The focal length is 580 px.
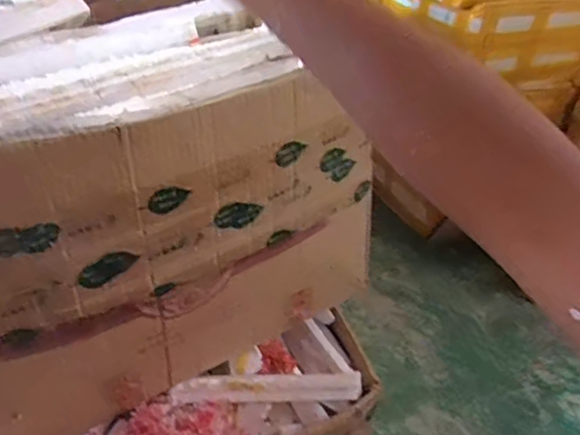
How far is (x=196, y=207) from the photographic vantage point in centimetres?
58.3

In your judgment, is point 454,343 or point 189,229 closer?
point 189,229

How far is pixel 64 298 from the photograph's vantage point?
0.563 metres

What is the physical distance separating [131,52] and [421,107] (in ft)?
1.520

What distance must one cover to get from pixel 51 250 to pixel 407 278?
1.135m

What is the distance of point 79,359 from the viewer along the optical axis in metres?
0.614

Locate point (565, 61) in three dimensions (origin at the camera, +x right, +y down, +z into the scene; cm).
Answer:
(75.2, -42.9, 159.7)

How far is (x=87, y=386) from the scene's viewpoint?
2.098 feet

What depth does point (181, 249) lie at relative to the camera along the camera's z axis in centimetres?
60.4

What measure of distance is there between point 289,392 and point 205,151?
0.365 m

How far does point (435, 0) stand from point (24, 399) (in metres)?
1.306

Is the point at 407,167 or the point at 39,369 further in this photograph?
the point at 39,369

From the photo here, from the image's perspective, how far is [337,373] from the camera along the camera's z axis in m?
0.800

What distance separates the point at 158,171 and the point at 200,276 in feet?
0.499

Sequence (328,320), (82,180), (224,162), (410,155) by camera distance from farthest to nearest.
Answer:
(328,320) → (224,162) → (82,180) → (410,155)

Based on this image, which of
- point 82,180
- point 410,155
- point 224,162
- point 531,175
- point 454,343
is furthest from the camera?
point 454,343

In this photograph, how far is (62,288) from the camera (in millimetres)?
555

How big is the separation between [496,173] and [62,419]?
54.5cm

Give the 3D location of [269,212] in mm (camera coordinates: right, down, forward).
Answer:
(-24, -7, 654)

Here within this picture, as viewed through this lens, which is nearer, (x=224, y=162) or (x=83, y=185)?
(x=83, y=185)

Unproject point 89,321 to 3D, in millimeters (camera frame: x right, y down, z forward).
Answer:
(-207, 106, 594)

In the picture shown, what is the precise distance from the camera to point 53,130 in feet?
1.752

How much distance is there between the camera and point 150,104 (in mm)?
609
